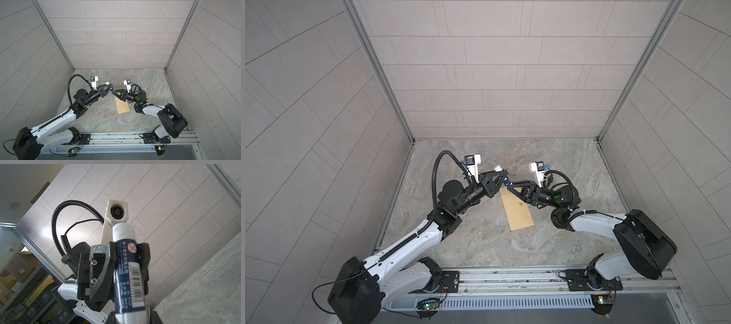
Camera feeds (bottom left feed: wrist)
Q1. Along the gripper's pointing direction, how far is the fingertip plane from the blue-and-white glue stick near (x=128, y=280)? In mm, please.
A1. 10 mm

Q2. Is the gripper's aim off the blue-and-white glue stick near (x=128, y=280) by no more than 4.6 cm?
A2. yep

